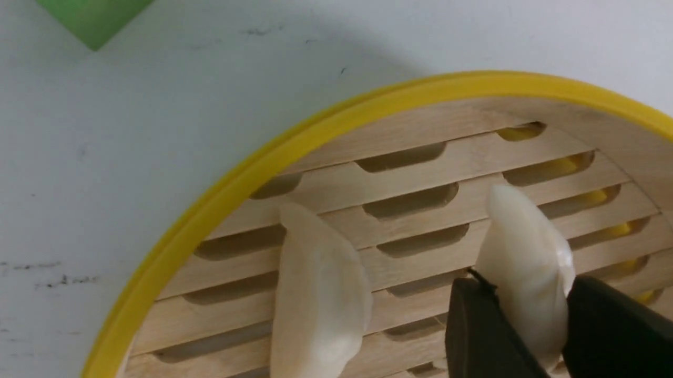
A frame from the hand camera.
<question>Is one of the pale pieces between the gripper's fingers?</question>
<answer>Yes, one is</answer>
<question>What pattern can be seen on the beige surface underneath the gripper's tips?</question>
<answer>Parallel slats with rows of slots</answer>
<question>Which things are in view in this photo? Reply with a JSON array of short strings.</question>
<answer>["round steamer basket with a yellow rim", "two pale dumplings", "dark gripper fingers", "pale tabletop", "corner of a green object"]</answer>
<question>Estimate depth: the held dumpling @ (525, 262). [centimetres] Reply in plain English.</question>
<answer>It's roughly 10.9 centimetres from the lens.</answer>
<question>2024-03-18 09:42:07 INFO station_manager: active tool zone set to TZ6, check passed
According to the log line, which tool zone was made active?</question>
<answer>TZ6</answer>
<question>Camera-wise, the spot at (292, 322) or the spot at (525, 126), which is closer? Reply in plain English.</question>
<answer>The spot at (292, 322).</answer>
